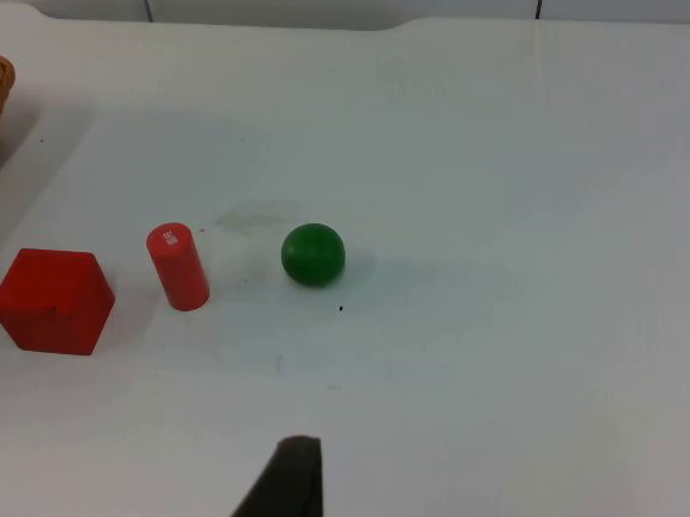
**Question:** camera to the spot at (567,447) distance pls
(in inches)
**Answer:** 16.2

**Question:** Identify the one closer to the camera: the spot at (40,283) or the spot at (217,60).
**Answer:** spot at (40,283)

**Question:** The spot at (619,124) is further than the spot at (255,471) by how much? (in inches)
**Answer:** 7.9

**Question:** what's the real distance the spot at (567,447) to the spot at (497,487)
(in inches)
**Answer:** 1.9

